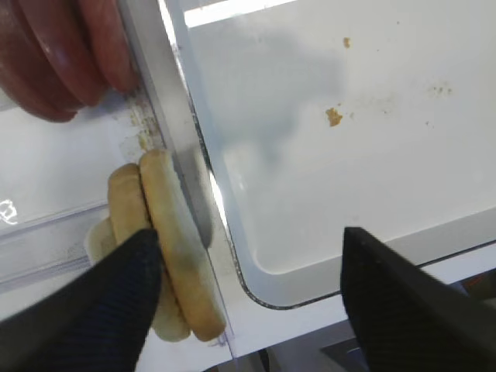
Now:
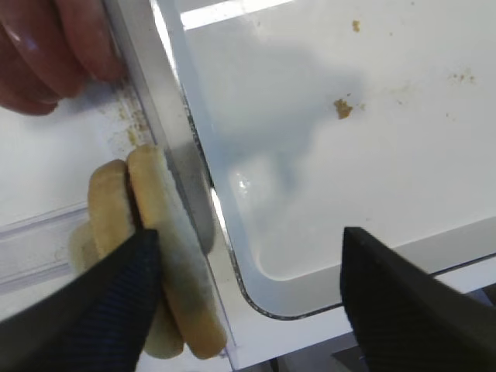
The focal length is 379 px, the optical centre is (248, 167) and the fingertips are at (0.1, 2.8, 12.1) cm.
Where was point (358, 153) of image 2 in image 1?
[347, 157]
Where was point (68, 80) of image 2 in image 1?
[93, 92]
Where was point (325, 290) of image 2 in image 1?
[318, 282]
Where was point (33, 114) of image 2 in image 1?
[57, 121]
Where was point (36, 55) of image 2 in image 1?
[66, 69]
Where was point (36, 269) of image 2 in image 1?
[51, 264]
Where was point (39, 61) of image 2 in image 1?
[68, 75]
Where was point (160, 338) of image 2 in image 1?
[170, 322]
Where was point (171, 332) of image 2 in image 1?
[178, 317]
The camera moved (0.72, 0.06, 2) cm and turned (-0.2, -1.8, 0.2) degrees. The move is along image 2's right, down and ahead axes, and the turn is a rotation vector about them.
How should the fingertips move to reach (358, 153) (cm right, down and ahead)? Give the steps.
In image 1: (347, 157)
Lens distortion: small
With the camera's turn undone = (347, 157) rotated by (0.2, 1.8, -0.2) degrees = (360, 155)
Disparity in x = 360 - 358 = 2 px, too small to triangulate
Depth: about 22.1 cm
Right of the camera = (x - centre x) * depth / focal length = (358 - 248) * 22.1 / 379 = 6.4 cm
Down from the camera = (y - centre y) * depth / focal length = (153 - 167) * 22.1 / 379 = -0.8 cm
From the fingertips = (right, down, depth) - fingertips = (6.4, -0.8, 22.1) - (0.1, 2.8, 12.1) = (6.3, -3.6, 10.0) cm
Between the fingers? no
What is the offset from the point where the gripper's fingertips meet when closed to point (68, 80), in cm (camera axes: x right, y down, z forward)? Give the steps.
In image 1: (93, 92)
Lens distortion: small
With the camera's turn undone = (93, 92) rotated by (0.2, 1.8, -0.2) degrees = (106, 92)
Disparity in x = 106 - 68 = 38 px
Pixels from centre = 106 - 248 = -142 px
Depth = (focal length * move right - pixels from centre * move ahead) / disparity = (379 * 0.72 - (-142) * 2) / 38 = (272.88 - (-284)) / 38 = 556.88 / 38 = 14.7 cm
Right of the camera = (x - centre x) * depth / focal length = (68 - 248) * 14.7 / 379 = -7.0 cm
Down from the camera = (y - centre y) * depth / focal length = (80 - 167) * 14.7 / 379 = -3.4 cm
From the fingertips = (right, down, depth) - fingertips = (-7.0, -3.4, 14.7) - (0.1, 2.8, 12.1) = (-7.1, -6.2, 2.6) cm
Between the fingers? no
